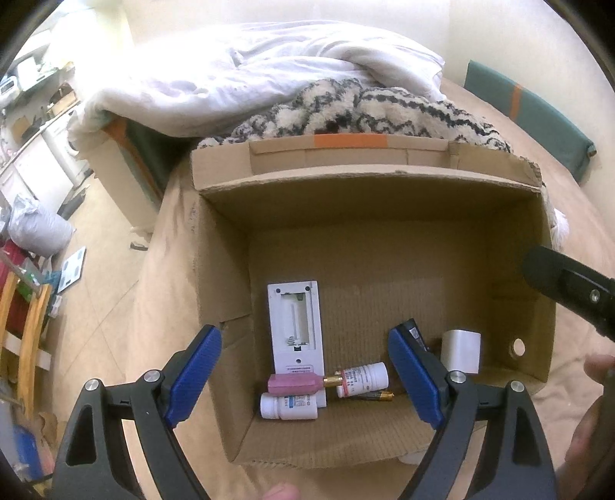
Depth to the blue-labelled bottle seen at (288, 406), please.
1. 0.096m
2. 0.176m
2.
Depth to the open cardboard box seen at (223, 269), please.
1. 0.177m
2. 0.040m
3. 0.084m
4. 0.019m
1.
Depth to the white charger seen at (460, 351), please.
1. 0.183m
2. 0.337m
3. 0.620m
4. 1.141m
1.
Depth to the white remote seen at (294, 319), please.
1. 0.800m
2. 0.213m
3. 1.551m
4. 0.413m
2.
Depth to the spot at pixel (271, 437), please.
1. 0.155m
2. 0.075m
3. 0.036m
1.
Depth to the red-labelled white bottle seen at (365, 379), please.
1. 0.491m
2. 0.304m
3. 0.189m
3.
